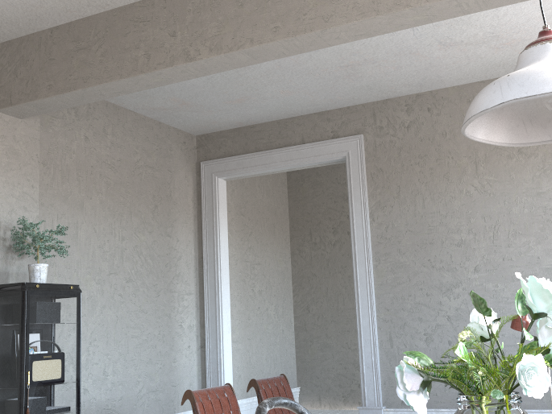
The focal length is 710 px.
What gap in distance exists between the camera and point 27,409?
4.73m

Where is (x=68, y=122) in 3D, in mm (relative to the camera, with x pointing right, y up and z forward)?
(-1844, 747, 6323)

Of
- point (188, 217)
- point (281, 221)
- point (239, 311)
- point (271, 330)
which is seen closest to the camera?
point (188, 217)

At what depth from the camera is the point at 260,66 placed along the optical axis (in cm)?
613

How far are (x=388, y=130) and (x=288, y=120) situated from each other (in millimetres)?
1129

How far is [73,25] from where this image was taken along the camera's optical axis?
5.07 meters

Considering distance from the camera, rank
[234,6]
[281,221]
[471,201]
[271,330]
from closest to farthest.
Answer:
1. [234,6]
2. [471,201]
3. [271,330]
4. [281,221]

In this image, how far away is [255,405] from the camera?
340 inches

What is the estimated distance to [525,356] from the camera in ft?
3.50

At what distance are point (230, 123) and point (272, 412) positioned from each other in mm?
3488

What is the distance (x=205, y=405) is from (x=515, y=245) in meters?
3.30

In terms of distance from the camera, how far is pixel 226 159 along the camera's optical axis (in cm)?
792

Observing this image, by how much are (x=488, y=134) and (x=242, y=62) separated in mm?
3184

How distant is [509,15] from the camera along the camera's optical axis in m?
5.33

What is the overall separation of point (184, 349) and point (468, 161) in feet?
11.4

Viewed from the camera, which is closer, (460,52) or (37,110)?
(37,110)

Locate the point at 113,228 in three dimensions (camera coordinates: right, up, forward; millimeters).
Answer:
(-1528, -200, 6708)

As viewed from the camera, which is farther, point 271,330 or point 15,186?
point 271,330

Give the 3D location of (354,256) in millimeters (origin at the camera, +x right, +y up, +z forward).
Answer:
(783, -491, 7088)

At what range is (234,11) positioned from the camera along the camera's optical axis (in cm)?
445

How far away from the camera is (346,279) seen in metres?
9.62

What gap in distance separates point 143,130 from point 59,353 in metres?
2.89
